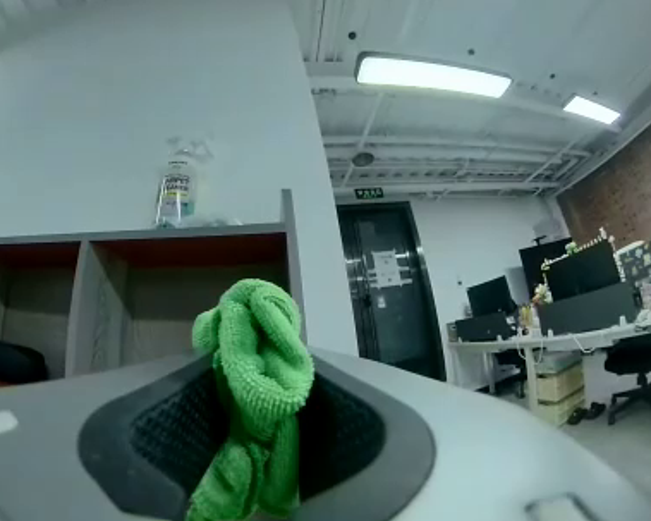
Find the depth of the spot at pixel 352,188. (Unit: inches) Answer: The spot at pixel 352,188 sits about 125.5 in away.
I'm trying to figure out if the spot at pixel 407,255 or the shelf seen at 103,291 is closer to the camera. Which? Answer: The shelf seen at 103,291 sits closer.
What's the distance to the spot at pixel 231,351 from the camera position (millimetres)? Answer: 79 mm or so.
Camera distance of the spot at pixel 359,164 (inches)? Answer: Roughly 99.8 in from the viewpoint.
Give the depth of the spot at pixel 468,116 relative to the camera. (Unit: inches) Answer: Depth: 93.1 in.
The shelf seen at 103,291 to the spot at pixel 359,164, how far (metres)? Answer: Looks like 2.570 m.
